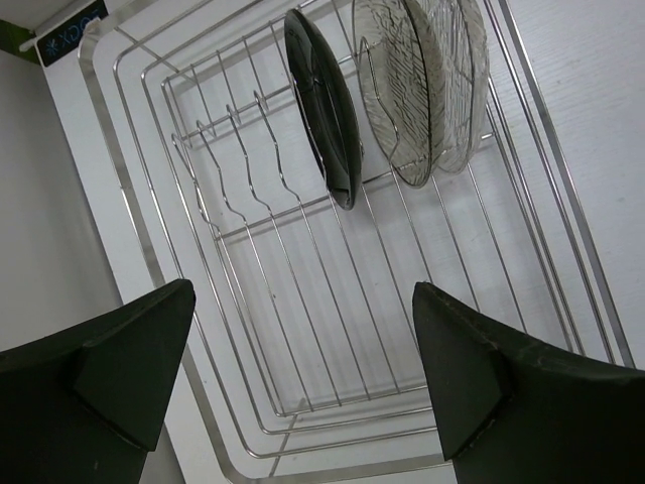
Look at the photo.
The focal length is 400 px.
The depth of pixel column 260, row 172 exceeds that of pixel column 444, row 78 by 7.2 inches.
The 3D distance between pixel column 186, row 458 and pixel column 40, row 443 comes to 18.7 inches.
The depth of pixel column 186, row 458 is 18.7 inches.
